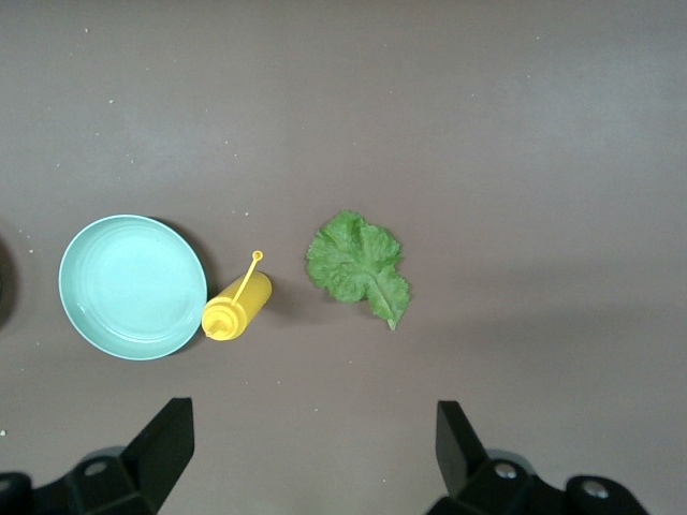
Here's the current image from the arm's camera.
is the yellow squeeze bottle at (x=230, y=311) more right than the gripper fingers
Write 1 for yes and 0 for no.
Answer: 0
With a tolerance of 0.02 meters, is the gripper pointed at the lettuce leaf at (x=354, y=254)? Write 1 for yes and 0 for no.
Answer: 0
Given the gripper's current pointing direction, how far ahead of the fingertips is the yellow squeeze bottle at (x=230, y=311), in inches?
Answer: 9.9 inches
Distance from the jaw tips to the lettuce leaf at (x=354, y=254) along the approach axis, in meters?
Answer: 0.387 meters
